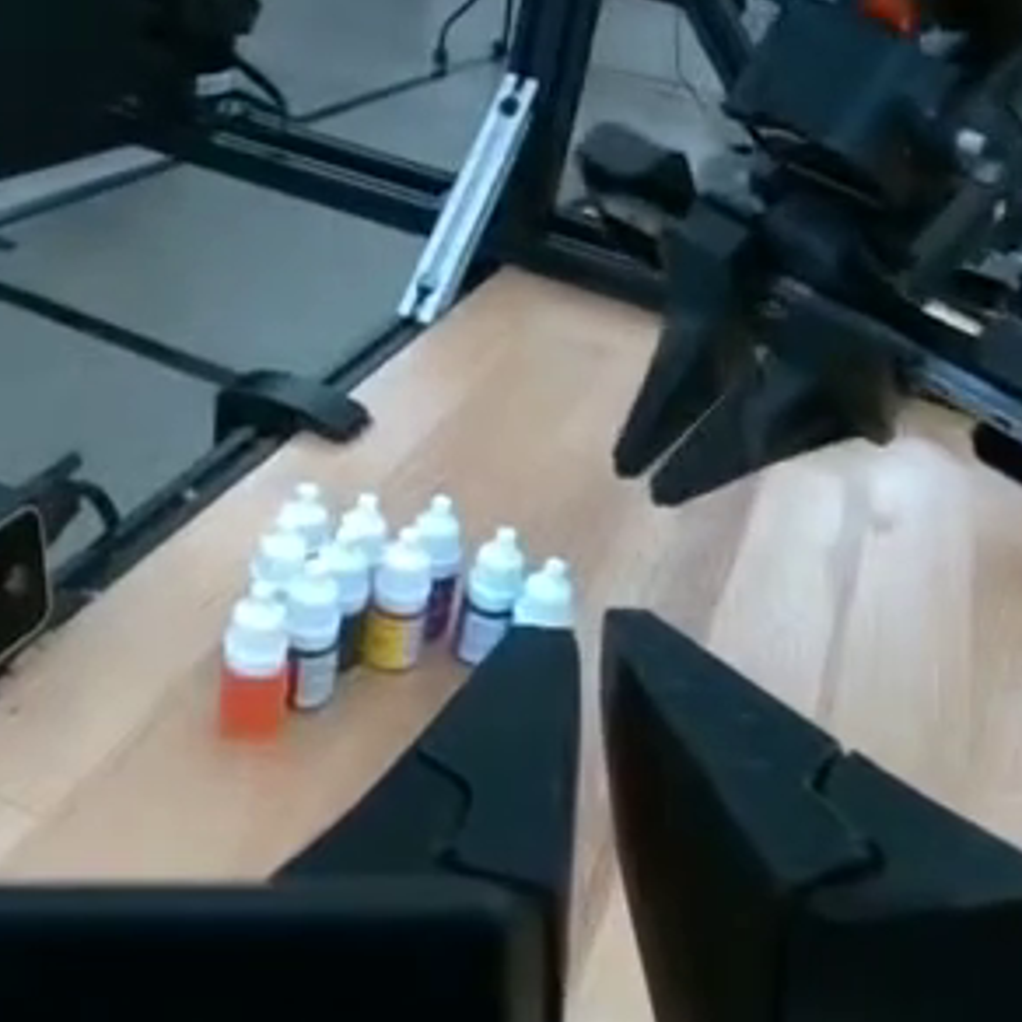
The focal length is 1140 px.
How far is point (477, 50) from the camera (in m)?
4.44
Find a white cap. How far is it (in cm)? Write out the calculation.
Pixel: (257, 614)
Edge pixels: (255, 582), (255, 677)
Size in pixels = 677 - 582 = 95 px
True size: about 2.6 cm
Distance = focal length * true size / size in pixels = 1140 * 2.6 / 95 = 31.2 cm
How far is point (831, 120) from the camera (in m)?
0.29
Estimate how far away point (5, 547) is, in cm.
31.1
